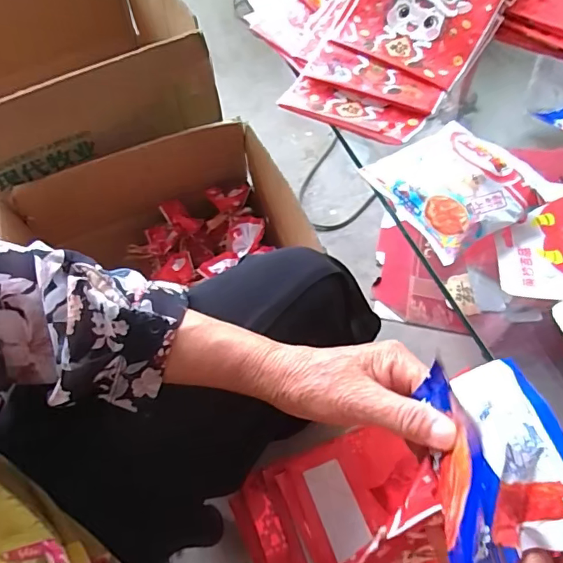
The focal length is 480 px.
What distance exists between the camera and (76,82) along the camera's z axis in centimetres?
65.7

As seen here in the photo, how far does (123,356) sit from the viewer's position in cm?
30.8

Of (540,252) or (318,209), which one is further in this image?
(318,209)

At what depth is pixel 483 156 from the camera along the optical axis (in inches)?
15.97

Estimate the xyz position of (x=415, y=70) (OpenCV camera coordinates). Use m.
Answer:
(0.145, -0.228, 0.514)

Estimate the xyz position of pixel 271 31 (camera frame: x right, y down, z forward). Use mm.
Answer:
(-12, -300, 571)

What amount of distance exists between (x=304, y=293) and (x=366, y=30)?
34.8 centimetres

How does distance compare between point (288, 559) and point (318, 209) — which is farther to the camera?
point (318, 209)

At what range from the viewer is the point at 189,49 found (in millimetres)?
698

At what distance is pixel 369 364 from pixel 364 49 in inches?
15.20

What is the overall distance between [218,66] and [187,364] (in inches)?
48.83

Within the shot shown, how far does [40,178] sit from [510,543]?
69.9 centimetres

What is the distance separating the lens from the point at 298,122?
3.748 feet

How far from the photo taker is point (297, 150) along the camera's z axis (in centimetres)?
114.3

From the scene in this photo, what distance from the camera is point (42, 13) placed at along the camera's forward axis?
919mm

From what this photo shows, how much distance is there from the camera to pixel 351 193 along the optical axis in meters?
1.057

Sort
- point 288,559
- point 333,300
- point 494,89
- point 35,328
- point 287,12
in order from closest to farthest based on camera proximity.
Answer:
point 35,328, point 333,300, point 288,559, point 287,12, point 494,89

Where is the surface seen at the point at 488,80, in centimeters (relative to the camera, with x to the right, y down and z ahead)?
(49.6, -48.1, 114.0)

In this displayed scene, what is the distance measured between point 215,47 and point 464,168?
120.7 cm

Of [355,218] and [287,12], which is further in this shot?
[355,218]

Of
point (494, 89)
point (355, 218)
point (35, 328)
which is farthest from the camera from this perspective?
point (494, 89)

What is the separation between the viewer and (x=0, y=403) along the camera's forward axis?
310 mm

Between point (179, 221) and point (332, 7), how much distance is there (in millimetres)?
394
